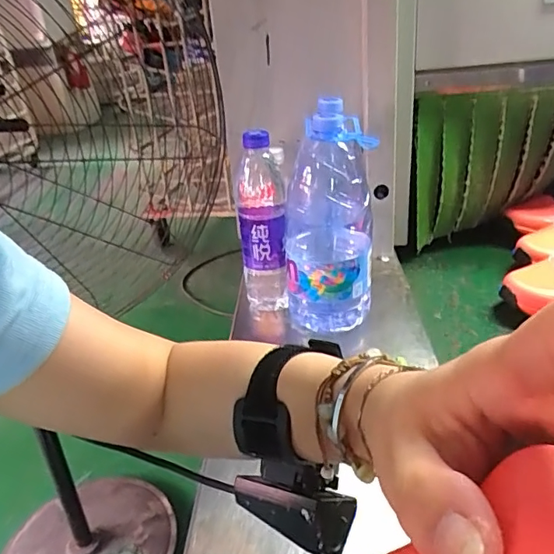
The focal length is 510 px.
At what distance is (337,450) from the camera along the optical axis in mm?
232

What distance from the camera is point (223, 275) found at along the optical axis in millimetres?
2351

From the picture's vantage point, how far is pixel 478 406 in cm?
14.4

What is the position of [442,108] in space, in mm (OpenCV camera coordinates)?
(235, -240, 721)

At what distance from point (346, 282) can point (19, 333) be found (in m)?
0.384

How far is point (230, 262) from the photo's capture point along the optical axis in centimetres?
236.0

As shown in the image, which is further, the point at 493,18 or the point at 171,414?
the point at 493,18

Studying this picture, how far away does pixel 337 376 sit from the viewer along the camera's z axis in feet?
0.758

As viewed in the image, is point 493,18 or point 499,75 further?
point 493,18

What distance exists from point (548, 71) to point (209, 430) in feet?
2.182

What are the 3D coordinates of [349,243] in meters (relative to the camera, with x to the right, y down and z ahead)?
(0.092, -0.043, 0.640)

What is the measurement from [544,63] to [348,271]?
40.8cm

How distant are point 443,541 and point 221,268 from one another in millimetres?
2282

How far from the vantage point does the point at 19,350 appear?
24.7 centimetres

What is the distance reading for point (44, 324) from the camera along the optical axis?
252 millimetres

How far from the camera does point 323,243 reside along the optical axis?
659mm

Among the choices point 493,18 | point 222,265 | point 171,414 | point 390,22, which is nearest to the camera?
point 171,414

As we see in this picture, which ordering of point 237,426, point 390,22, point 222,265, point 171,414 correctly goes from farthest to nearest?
1. point 222,265
2. point 390,22
3. point 171,414
4. point 237,426

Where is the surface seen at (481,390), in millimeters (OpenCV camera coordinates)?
(57, 32, 142)

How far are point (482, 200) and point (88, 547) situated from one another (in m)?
1.080

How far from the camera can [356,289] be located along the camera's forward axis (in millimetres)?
583

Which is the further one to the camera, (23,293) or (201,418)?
(201,418)

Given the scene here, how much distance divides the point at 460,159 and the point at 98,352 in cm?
63.0
